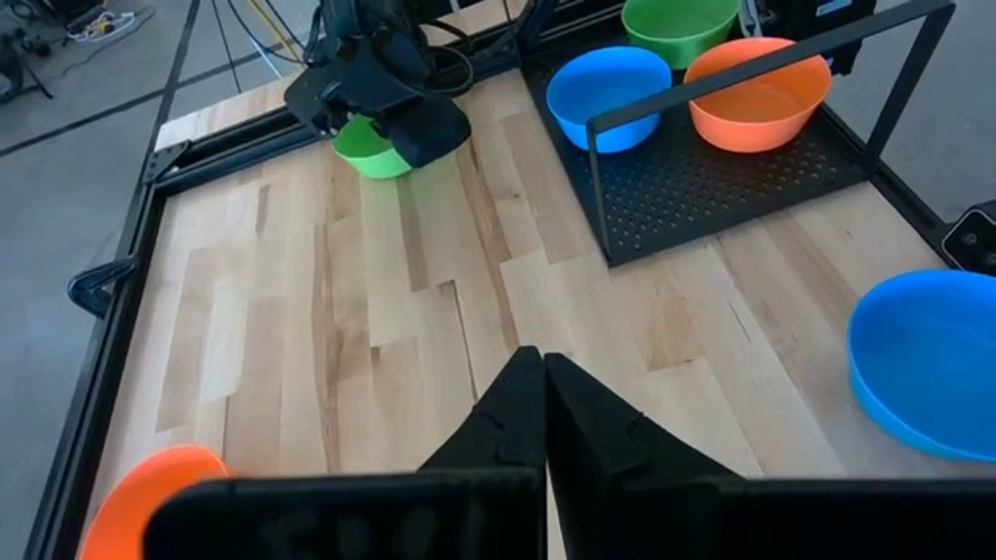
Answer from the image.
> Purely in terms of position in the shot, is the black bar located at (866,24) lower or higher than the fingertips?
Higher.
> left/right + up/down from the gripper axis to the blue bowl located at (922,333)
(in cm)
Right by 27.4cm, down by 9.1cm.
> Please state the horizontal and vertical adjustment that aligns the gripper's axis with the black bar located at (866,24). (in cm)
Right by 20.8cm, up by 10.1cm.
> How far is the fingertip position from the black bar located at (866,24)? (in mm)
334mm.
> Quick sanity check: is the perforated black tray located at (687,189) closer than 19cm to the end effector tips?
No.
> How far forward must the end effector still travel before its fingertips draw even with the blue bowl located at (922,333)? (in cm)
21.2cm.
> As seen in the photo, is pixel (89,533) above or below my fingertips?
Below.
